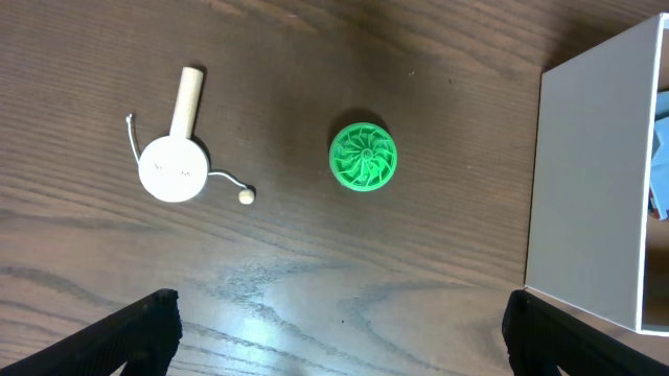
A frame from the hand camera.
If you compare the green spiral disc and the little rattle drum, the one nearest the gripper jaws is the green spiral disc.
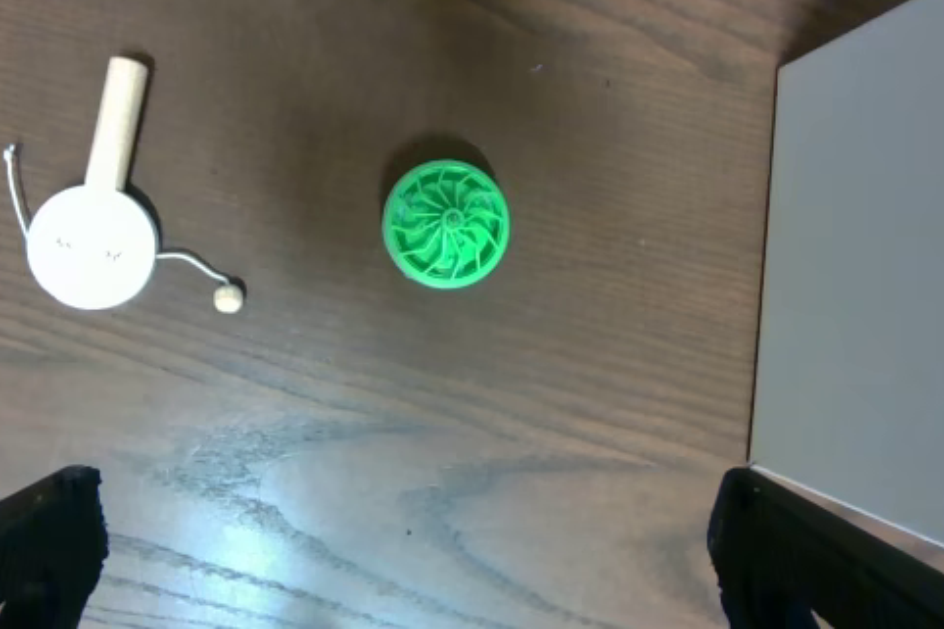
If you compare the green spiral disc and the little rattle drum, the one nearest the gripper jaws is the green spiral disc.
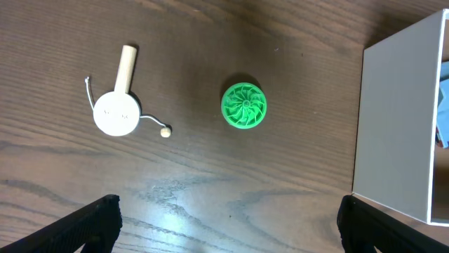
If you compare the little rattle drum and the green spiral disc, the one nearest the gripper jaws is the green spiral disc.
